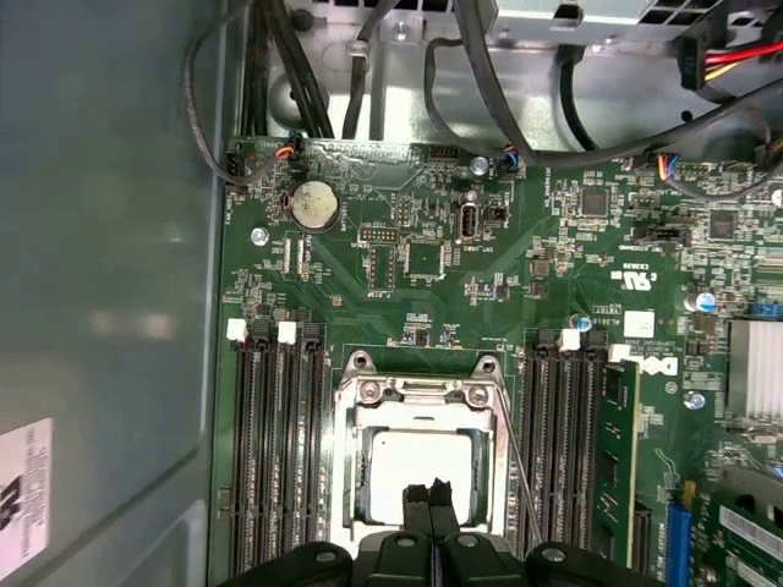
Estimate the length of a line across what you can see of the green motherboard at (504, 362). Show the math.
Actual size ≈ 22.4 cm
Endpoints: (218, 362), (726, 362)
Size in pixels = 726 - 218 = 508 px
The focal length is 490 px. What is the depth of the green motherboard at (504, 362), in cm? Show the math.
Distance = focal length × actual size / size in pixels = 490 × 22.4 / 508 = 21.6 cm
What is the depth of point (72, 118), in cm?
11.4
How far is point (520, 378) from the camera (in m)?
0.212
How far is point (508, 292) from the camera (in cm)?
21.2
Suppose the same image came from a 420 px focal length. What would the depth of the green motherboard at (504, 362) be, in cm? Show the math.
Distance = focal length × actual size / size in pixels = 420 × 22.4 / 508 = 18.5 cm
